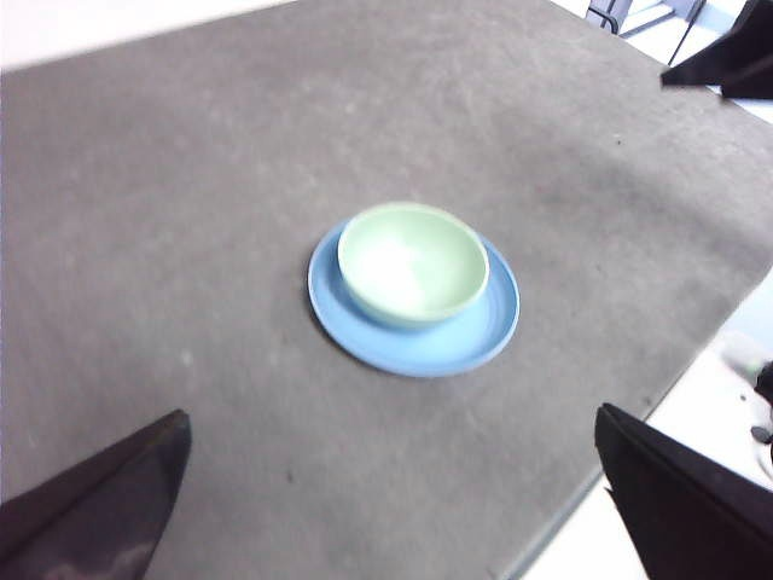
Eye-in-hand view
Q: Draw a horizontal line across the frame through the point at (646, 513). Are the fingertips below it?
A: no
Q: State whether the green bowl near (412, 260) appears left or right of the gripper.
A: right
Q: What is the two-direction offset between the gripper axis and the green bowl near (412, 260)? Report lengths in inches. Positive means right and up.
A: +0.6, -3.6
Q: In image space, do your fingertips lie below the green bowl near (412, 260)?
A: yes
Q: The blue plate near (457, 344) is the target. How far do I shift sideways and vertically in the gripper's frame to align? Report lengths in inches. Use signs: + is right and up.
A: +2.1, -5.8
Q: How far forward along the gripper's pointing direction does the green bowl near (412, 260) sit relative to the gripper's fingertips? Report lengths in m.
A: 0.416
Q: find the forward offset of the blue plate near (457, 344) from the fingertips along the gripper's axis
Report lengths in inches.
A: 13.4
